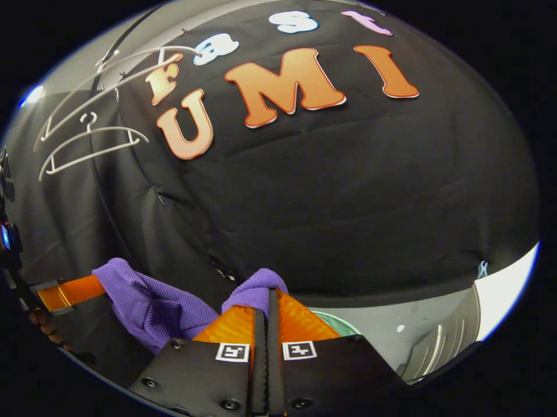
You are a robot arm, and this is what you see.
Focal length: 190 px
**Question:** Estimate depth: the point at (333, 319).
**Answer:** 45.3 centimetres.

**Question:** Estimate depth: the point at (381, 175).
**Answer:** 59.4 centimetres.

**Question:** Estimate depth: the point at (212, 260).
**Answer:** 96.5 centimetres.

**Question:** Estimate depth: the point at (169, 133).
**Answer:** 70.5 centimetres.

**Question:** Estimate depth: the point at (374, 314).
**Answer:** 88.6 centimetres.

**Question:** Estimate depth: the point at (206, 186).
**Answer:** 82.5 centimetres.

